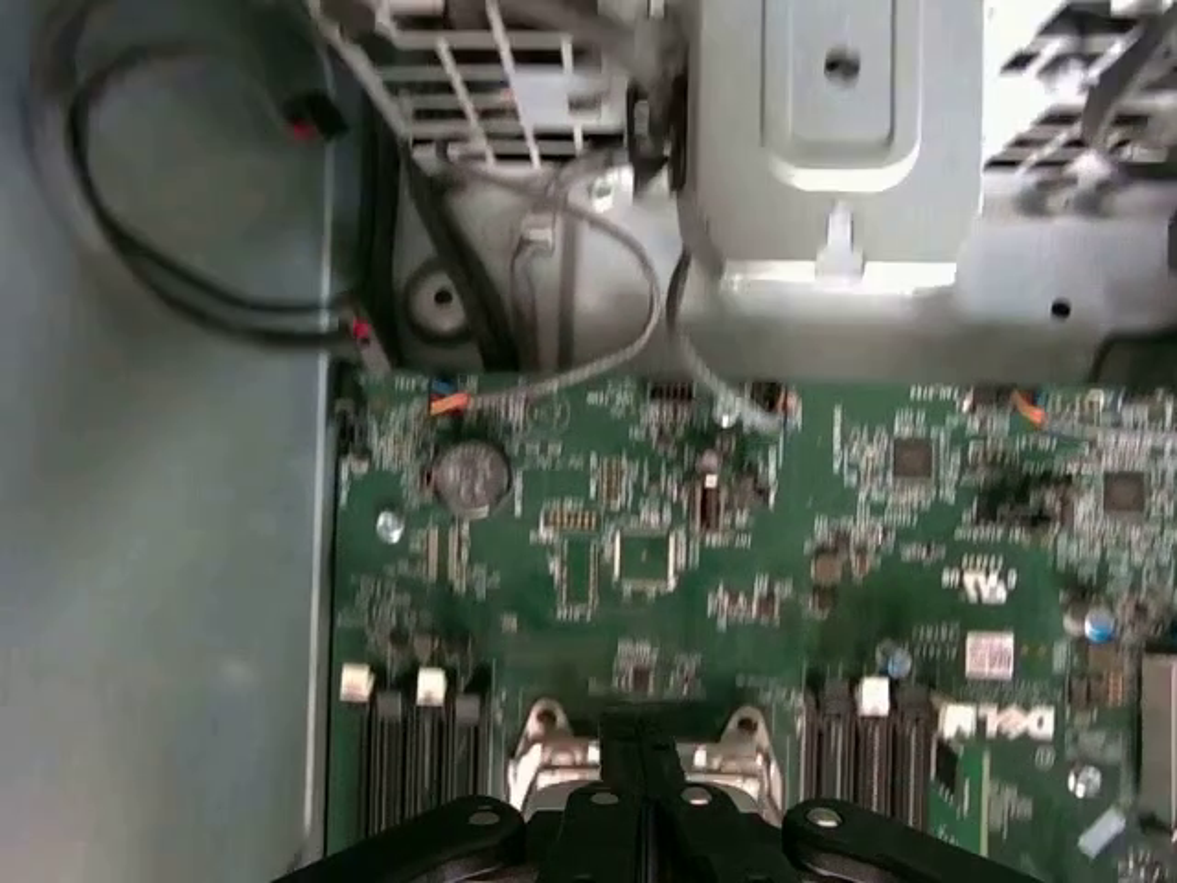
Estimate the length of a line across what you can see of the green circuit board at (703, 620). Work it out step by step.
Actual span ≈ 22.9 cm
Edge pixels: (333, 606), (1151, 638)
Span in pixels = √((1151 − 333)² + (638 − 606)²) = 819 px
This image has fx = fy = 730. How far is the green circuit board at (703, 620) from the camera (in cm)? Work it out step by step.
Depth = focal length × actual span ÷ span in pixels = 730 × 22.9 ÷ 819 = 20.4 cm
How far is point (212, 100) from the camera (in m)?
0.143
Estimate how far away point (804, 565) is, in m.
0.203
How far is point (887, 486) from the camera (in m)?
0.203
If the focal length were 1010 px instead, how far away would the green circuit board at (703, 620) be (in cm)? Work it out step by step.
Depth = focal length × actual span ÷ span in pixels = 1010 × 22.9 ÷ 819 = 28.2 cm
